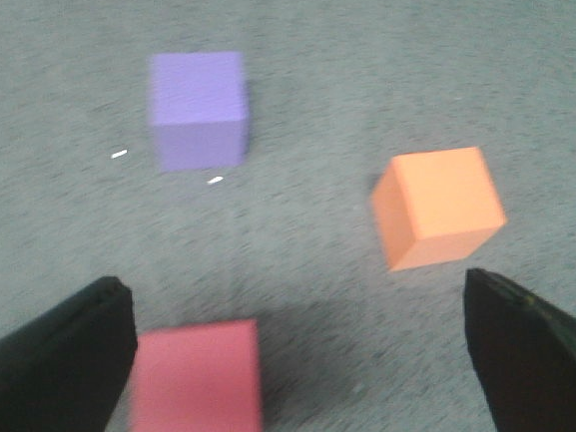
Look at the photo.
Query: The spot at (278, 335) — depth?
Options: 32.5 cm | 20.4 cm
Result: 32.5 cm
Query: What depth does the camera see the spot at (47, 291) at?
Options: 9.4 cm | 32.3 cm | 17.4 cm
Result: 32.3 cm
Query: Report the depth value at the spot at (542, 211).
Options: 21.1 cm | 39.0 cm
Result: 39.0 cm
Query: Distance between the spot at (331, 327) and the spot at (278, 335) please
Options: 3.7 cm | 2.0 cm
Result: 3.7 cm
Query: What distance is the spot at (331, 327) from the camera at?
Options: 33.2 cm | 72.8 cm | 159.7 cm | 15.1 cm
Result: 33.2 cm
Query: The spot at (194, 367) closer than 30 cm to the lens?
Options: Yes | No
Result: Yes
